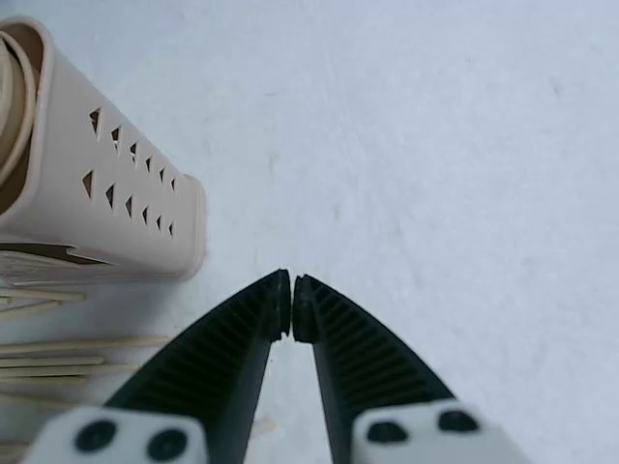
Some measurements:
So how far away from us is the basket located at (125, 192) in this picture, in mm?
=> 205
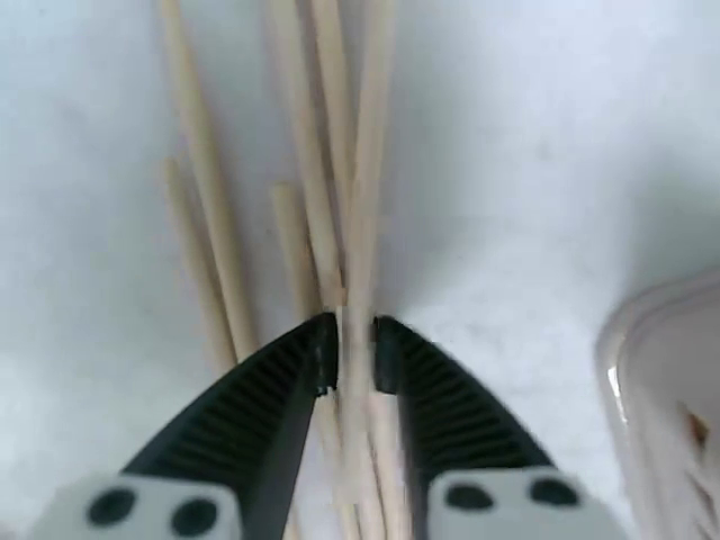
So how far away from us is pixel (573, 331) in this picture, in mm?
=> 132
